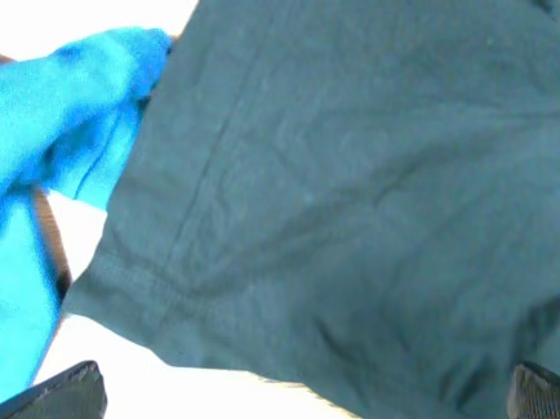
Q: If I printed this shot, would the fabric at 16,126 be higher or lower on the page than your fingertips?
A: In the shot, the fabric at 16,126 appears higher than the fingertips.
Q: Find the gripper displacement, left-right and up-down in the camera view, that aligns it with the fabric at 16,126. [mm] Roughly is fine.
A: It needs 143 millimetres to the left and 30 millimetres up.
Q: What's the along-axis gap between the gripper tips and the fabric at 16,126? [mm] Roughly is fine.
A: That'd be 133 millimetres.
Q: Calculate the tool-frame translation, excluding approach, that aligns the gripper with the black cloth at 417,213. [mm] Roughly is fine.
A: Aligning the claw with the black cloth at 417,213 in the gripper frame takes 73 millimetres to the right and 41 millimetres down.
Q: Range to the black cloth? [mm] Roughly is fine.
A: The black cloth sits about 286 millimetres away.
